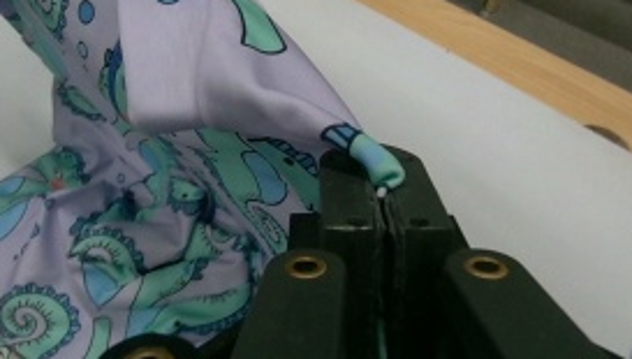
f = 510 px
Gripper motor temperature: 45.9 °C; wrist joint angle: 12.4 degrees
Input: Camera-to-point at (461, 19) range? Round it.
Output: ~51 cm
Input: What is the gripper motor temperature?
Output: 45.9 °C
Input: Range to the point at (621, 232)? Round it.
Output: ~33 cm
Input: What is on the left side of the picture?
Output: It is a crumpled lilac fabric with a green and blue sea-creature pattern.
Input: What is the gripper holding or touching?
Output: A patterned piece of fabric
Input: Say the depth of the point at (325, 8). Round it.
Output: ~48 cm
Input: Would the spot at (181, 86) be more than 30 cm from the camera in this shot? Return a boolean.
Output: False
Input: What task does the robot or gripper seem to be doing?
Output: It seems to be handling a piece of fabric, perhaps to lift, spread or fold it.
